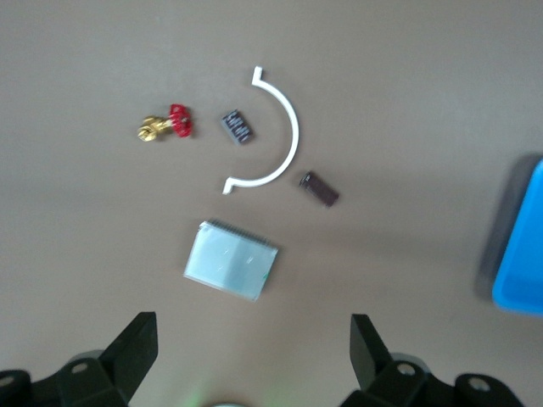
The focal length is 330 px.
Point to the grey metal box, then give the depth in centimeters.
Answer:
[231, 273], 54.7 centimeters

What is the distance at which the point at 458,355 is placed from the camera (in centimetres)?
60.7

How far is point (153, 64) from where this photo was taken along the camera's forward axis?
50.5cm

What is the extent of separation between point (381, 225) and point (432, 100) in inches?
8.34

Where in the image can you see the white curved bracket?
(295, 135)

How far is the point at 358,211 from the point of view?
549mm

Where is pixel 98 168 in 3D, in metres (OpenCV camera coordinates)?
(-0.294, -0.065, 0.548)

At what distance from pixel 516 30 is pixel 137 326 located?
2.012 feet

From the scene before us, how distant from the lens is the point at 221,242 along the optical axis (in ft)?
1.750

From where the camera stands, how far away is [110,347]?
0.118 m

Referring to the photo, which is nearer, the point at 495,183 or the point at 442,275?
the point at 495,183

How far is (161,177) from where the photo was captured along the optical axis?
21.55 inches

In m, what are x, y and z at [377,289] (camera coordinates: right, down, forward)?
(0.182, 0.146, 0.581)

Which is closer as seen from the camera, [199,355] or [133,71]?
[133,71]

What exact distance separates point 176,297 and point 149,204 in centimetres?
17.7

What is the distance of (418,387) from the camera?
9.6 cm

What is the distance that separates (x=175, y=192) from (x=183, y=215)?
0.136 ft

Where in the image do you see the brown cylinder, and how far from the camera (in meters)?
(320, 189), 0.529 meters

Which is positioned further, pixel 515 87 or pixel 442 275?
pixel 442 275

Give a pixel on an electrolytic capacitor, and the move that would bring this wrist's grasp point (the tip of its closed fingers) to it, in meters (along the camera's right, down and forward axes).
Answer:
(237, 128), offset (-0.045, -0.183, 0.340)

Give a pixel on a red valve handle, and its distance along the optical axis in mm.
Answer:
(166, 125), 505 mm

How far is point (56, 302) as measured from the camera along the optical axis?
0.613 meters
